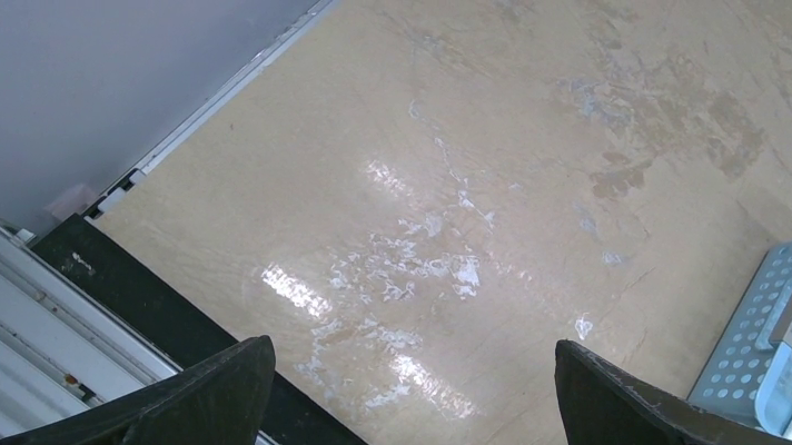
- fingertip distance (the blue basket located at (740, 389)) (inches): 13.2
